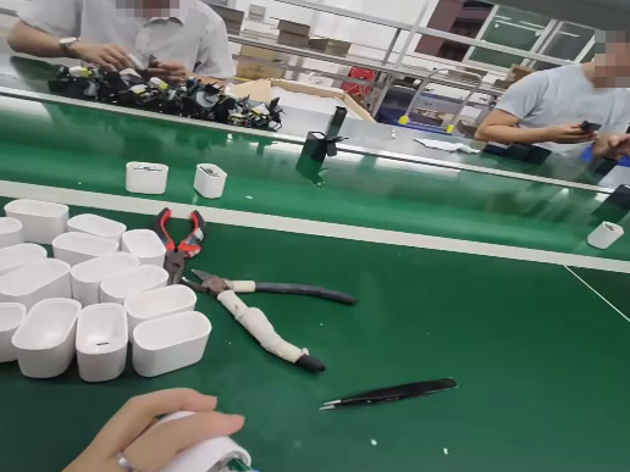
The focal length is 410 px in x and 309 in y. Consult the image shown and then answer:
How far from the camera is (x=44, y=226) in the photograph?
331 mm

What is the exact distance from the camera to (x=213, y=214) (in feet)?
1.640

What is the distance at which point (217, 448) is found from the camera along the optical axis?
18.4 centimetres

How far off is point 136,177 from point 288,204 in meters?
0.207

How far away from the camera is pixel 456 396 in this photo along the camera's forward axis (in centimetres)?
32.2

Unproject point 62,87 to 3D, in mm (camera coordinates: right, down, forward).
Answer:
(-513, -399, 765)

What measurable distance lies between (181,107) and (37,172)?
0.352 m

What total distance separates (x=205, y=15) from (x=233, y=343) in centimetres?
119.8

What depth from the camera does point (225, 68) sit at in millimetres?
1230

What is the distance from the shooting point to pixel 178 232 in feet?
1.368

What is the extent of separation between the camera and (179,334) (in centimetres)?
25.9

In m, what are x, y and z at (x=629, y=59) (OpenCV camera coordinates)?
(1.016, -0.763, 1.343)

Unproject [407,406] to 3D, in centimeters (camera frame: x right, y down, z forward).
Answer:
(6.4, 15.9, 30.2)

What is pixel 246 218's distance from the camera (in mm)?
508

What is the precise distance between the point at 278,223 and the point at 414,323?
22.4 centimetres

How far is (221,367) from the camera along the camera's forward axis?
0.293m
